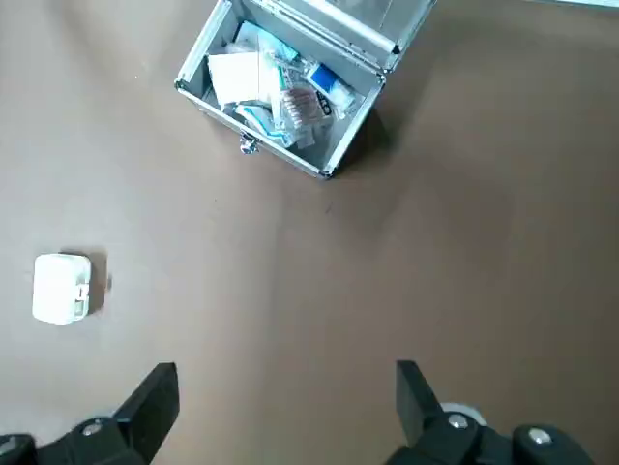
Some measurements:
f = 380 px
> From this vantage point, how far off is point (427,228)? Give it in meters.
Roughly 0.636 m from the viewpoint.
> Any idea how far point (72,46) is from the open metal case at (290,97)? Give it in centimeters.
Approximately 38.2 cm.
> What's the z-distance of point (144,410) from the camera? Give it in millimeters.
112 mm, roughly.
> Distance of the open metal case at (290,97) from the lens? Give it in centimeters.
Close to 56.0 cm.
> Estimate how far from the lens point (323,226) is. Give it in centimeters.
Point (323,226) sits about 63.6 cm away.
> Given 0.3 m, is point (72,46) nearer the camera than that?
no
